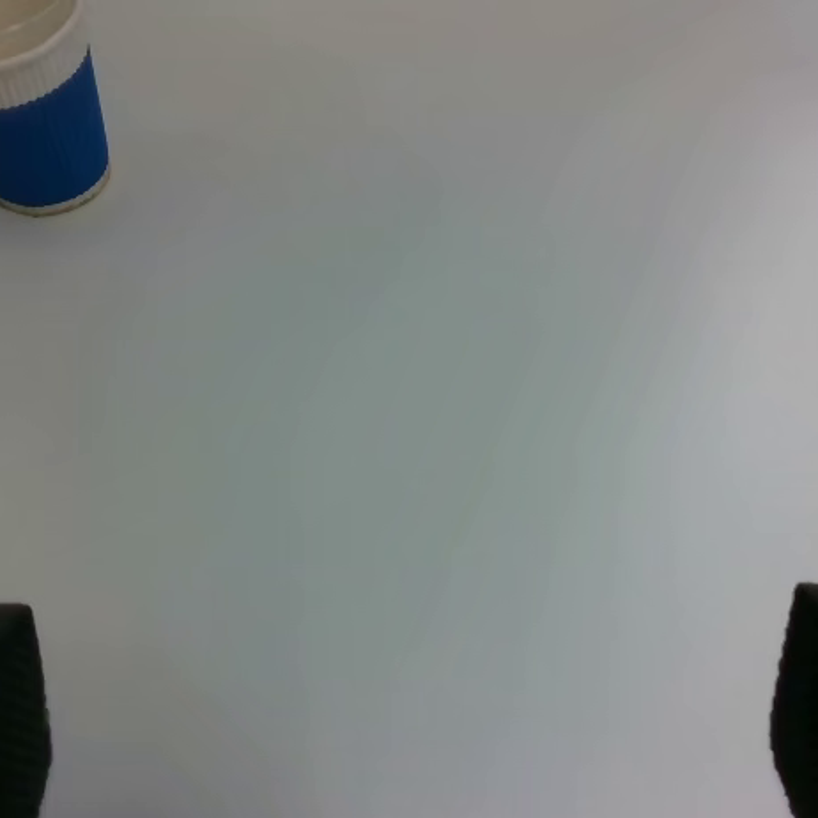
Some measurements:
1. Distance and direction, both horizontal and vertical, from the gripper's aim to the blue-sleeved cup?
Roughly 5.8 in left and 1.8 in up.
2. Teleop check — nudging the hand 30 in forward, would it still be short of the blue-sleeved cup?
no
